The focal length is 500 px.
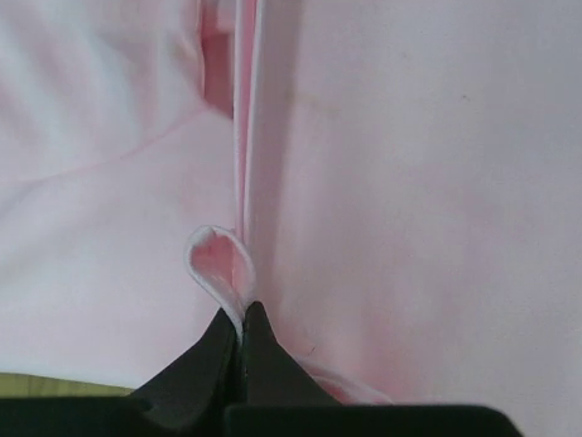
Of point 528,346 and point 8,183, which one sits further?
point 8,183

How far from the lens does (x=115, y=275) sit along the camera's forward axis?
225 mm

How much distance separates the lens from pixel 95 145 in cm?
22.7

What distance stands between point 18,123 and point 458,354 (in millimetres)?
219

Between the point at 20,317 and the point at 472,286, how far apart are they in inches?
8.12

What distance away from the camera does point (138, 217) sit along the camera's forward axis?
0.228 metres

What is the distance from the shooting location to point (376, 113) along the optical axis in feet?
0.601

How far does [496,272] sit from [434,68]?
2.93 inches

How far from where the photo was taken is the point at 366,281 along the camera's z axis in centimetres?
18.0

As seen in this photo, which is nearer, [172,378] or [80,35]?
[172,378]

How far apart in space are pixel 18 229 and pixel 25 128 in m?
0.049

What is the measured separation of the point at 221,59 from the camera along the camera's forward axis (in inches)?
8.24

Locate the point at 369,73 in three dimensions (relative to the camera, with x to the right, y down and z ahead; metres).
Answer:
(0.028, -0.052, 0.184)

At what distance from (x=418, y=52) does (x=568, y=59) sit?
4.9 cm

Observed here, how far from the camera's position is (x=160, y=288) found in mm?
220

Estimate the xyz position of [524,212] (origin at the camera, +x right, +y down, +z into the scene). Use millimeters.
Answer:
(79, -2, 172)

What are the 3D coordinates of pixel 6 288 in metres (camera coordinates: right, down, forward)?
(-0.140, 0.034, 0.233)

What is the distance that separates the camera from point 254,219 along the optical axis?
184 millimetres

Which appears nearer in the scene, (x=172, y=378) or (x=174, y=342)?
(x=172, y=378)

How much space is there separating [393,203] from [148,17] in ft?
0.422

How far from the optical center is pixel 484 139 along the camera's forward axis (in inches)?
6.95

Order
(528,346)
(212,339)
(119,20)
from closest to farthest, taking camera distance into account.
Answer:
(212,339) < (528,346) < (119,20)

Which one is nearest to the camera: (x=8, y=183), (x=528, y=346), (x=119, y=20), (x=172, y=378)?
(x=172, y=378)
